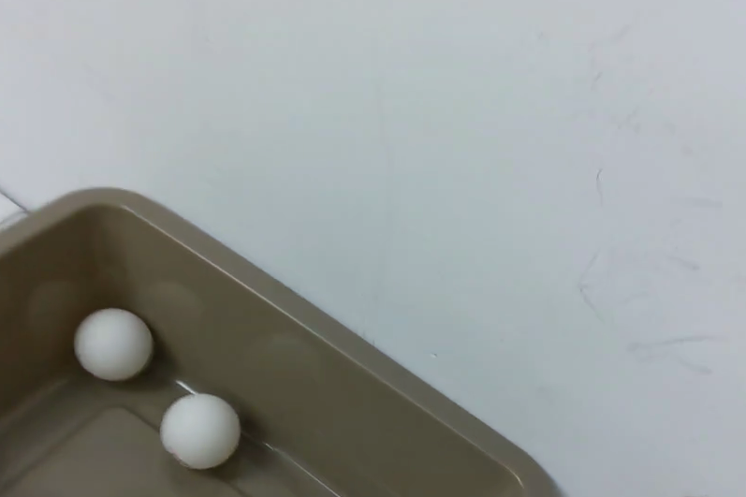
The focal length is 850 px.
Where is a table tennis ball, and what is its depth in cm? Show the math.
Pixel: (114, 342)
Edges: (114, 309), (114, 380)
Size in the image = 380 − 309 = 71 px
Real size ≈ 4.0 cm
Distance from the camera = focal length × real size / size in the image = 850 × 4.0 / 71 = 47.9 cm
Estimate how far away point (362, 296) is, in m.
0.42
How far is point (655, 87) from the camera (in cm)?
26.6
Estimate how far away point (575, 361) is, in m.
0.36
